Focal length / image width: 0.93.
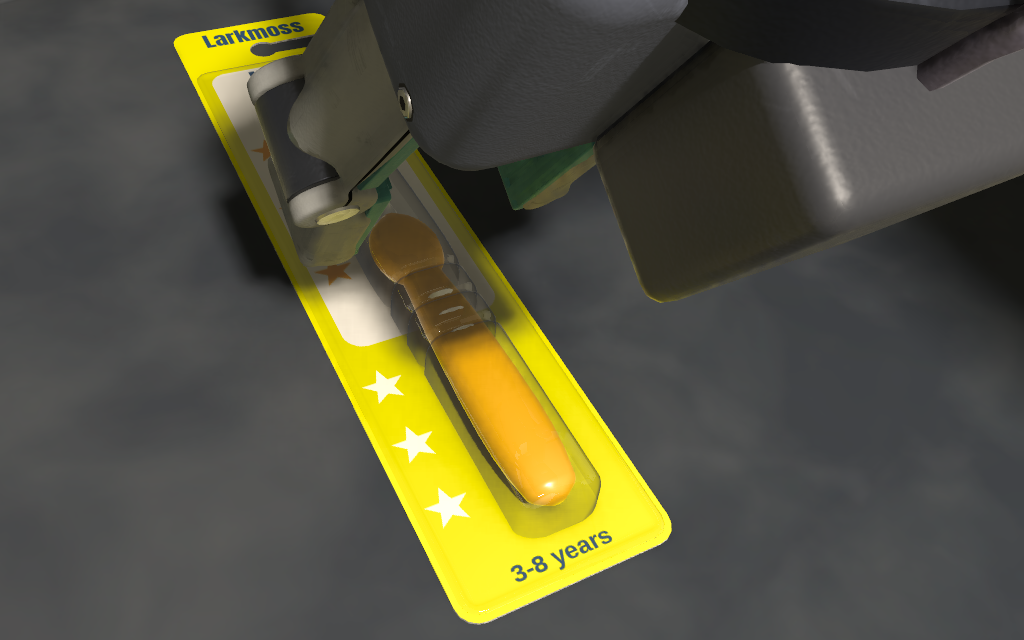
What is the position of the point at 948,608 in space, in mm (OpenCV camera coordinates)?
(89, 59, 195)

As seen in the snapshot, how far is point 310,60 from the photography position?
15.2 cm

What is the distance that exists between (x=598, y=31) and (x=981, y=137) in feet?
0.124

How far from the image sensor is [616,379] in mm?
226

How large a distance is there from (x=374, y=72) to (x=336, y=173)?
30mm

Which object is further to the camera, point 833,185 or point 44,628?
point 44,628

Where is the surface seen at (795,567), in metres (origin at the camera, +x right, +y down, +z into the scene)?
(0.059, 0.051, 0.198)

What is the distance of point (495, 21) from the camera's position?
8.0 centimetres

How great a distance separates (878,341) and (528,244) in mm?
93

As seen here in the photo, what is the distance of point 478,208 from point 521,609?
0.116m

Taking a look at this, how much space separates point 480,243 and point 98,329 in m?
0.095

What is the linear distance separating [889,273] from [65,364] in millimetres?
210

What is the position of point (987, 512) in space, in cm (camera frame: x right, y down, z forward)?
(10.5, 4.3, 21.2)

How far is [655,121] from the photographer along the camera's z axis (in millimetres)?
98

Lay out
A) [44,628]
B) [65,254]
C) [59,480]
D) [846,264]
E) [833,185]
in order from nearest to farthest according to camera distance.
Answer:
1. [833,185]
2. [44,628]
3. [59,480]
4. [65,254]
5. [846,264]

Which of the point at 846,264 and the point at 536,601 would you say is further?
the point at 846,264

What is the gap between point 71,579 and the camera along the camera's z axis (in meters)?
0.180

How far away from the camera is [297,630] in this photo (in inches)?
7.02

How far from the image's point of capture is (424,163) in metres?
0.271

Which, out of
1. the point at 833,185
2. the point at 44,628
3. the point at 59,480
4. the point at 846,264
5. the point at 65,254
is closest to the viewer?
the point at 833,185

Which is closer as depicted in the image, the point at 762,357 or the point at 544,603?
the point at 544,603

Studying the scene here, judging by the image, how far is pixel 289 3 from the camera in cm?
32.1

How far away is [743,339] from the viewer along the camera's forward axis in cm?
23.9
